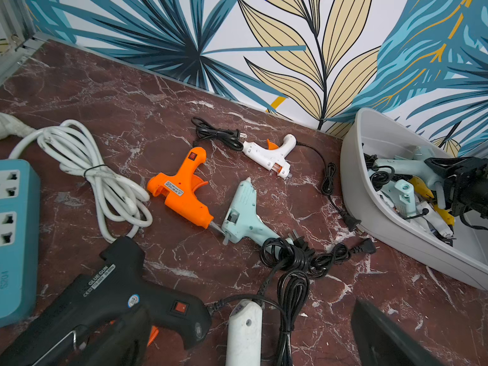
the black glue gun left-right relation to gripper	Left.
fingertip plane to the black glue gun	0.080 m.
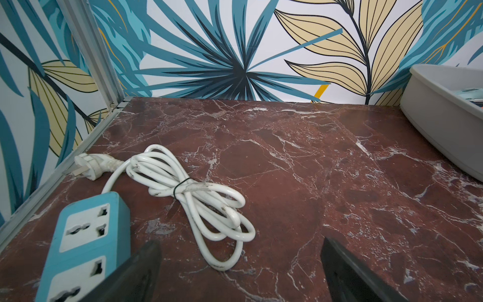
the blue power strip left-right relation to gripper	Left.
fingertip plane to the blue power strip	0.035 m.
